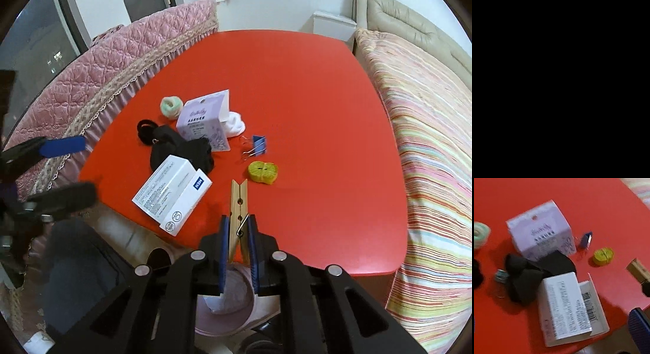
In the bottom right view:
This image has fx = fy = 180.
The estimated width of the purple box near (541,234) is 7 centimeters.
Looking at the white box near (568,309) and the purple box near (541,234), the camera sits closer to the white box.
